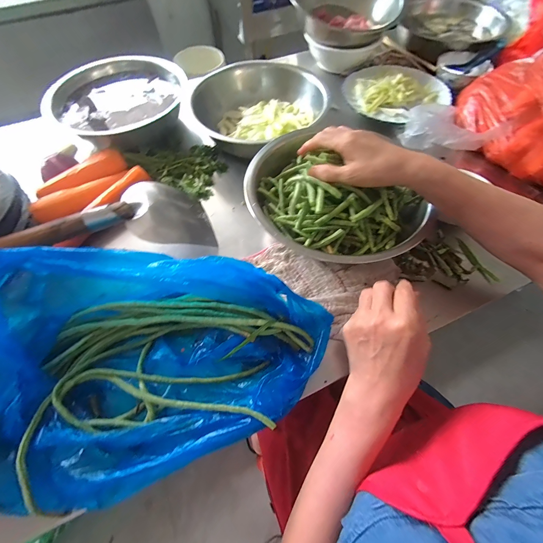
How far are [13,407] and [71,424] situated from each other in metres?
0.063

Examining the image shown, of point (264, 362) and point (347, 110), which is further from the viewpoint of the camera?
point (347, 110)

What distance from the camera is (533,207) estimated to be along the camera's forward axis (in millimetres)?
299

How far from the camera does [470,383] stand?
2.997 feet

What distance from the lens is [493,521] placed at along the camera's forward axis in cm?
18.1

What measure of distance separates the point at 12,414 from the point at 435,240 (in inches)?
24.01

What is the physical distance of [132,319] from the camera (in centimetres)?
34.2

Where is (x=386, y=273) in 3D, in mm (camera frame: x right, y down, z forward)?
(177, 4, 397)

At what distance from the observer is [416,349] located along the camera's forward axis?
9.99 inches

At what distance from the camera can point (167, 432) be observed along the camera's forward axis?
0.285 metres

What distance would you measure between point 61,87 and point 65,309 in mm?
470

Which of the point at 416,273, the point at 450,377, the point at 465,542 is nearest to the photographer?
the point at 465,542

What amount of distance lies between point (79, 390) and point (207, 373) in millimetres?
159

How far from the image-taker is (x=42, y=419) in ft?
0.932

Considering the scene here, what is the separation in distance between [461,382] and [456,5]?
3.908ft

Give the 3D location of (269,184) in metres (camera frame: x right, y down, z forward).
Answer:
(-0.004, -0.142, 0.422)

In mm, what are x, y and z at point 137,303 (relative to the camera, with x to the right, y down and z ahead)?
(-178, 43, 345)

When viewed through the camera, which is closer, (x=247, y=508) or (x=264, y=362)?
(x=264, y=362)

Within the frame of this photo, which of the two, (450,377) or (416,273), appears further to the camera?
(450,377)

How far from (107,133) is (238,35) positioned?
1.343 m

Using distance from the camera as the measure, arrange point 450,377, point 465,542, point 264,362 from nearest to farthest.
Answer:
point 465,542 → point 264,362 → point 450,377

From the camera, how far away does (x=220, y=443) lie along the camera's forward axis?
0.283m

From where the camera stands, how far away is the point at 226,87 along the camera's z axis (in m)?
0.526
